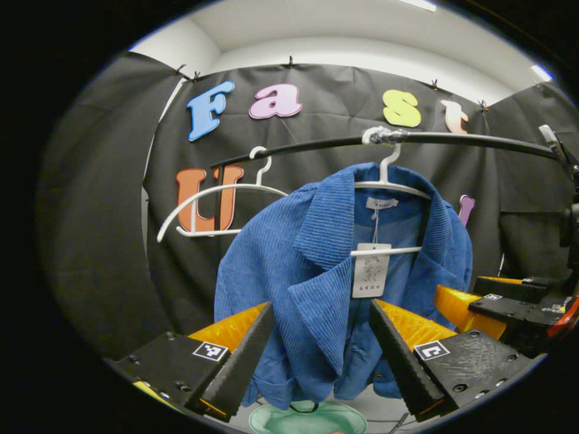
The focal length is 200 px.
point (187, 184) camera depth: 0.671 metres.
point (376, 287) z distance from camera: 0.202 metres.
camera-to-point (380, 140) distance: 0.194 metres.
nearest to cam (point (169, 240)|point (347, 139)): Point (347, 139).
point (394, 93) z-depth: 0.552 metres.
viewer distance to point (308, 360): 0.169 metres.
